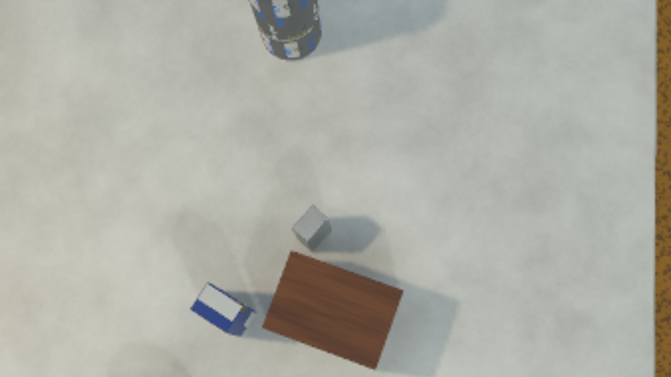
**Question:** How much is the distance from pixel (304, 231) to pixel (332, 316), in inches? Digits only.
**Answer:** 3

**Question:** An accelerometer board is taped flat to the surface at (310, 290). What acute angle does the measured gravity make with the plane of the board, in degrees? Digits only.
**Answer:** 90

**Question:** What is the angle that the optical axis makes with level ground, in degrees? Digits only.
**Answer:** 77

